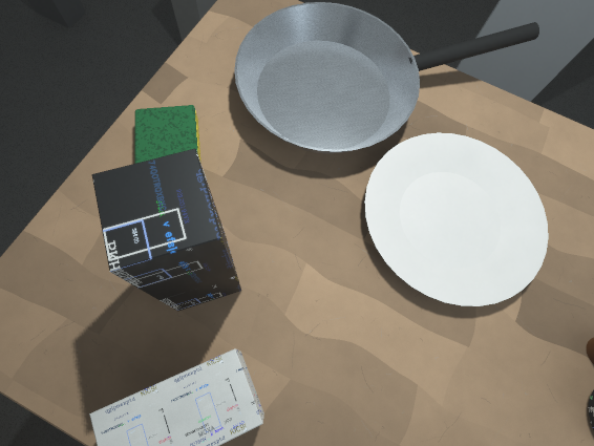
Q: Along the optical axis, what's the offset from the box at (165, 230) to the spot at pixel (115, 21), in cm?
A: My estimate is 151.1 centimetres.
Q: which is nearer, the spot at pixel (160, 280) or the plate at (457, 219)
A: The spot at pixel (160, 280), I think.
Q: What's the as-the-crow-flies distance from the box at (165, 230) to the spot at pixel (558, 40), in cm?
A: It's about 158.8 centimetres.
